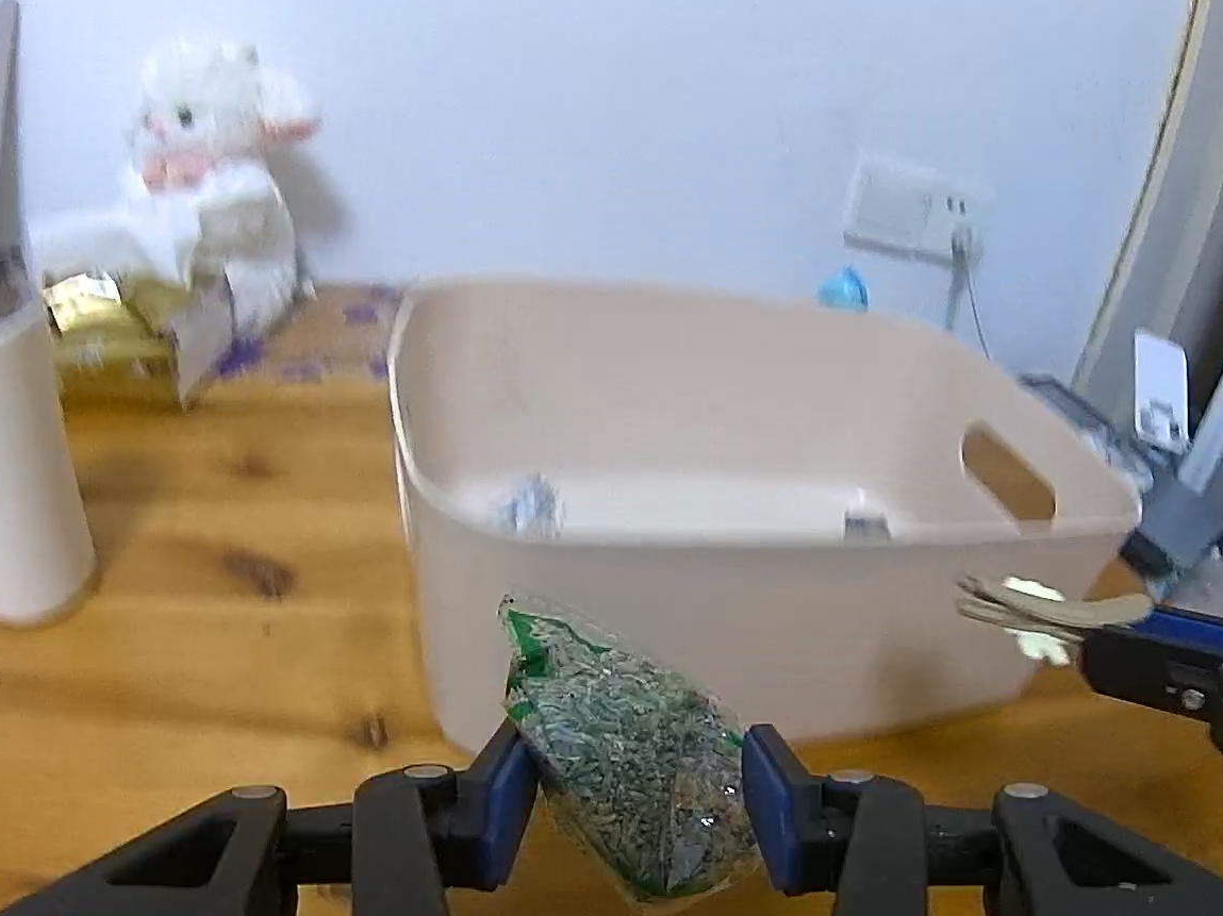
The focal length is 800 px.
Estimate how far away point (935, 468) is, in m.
0.426
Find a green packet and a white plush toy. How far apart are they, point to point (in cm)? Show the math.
Green packet: at (638, 754), depth ≈ 13.3 cm
White plush toy: at (212, 116), depth ≈ 43.5 cm
Gap in the image plane ≈ 44.9 cm
Depth gap = 43.5 - 13.3 = 30.2 cm
Straight-line distance = sqrt(gap in the image plane^2 + depth gap^2) = sqrt(44.9^2 + 30.2^2) = 54.1 cm
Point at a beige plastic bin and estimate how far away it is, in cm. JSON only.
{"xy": [708, 437], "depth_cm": 42.9}
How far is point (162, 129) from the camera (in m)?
0.423
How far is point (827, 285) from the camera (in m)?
0.688
